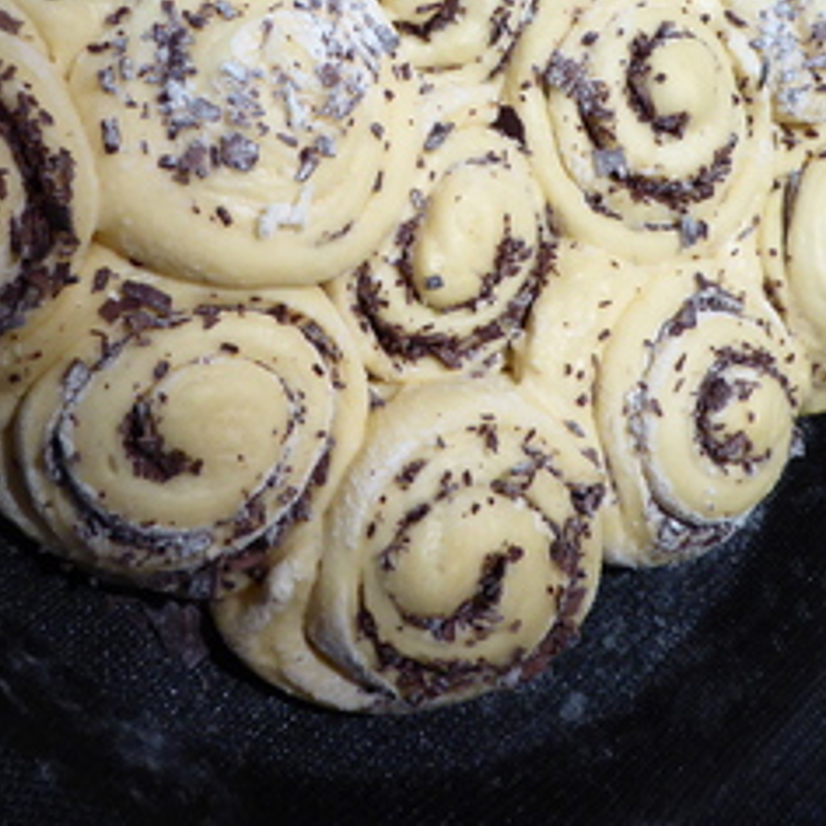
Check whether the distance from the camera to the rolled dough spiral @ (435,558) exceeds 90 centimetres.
no
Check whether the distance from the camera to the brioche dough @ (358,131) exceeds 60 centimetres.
no
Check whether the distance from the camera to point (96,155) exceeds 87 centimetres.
no
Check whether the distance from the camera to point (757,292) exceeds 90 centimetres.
no
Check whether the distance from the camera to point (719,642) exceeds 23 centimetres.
yes
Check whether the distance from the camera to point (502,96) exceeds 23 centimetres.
yes
